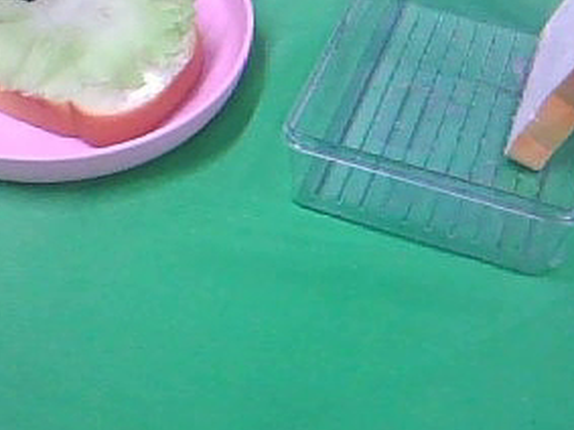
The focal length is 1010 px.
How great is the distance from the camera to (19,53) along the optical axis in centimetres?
49.3

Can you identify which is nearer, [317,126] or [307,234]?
[307,234]

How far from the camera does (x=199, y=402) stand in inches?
15.91

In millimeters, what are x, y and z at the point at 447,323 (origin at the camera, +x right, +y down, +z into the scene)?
(69, 47, 438)

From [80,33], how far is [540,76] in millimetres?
229

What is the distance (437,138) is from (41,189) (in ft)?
0.647

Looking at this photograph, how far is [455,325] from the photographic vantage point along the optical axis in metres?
0.438

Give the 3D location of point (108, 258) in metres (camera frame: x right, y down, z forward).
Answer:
(-0.080, 0.020, 0.450)

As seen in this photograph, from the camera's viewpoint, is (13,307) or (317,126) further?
(317,126)

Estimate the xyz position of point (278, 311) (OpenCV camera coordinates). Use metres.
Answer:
(-0.004, 0.042, 0.437)

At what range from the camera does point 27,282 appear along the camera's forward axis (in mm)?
438

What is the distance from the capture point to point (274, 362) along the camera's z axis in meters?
0.419

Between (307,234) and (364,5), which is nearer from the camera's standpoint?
(307,234)

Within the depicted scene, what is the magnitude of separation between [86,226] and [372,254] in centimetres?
13.1

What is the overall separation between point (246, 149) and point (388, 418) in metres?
0.161

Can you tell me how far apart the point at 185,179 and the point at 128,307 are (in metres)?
0.080

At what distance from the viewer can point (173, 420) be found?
39.8 cm

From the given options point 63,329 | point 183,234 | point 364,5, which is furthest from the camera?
point 364,5

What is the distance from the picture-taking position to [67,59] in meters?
0.491

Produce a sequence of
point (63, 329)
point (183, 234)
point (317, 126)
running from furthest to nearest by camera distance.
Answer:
point (317, 126), point (183, 234), point (63, 329)

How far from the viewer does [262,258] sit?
1.495 ft

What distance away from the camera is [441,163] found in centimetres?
50.3

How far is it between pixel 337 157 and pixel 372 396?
0.106m
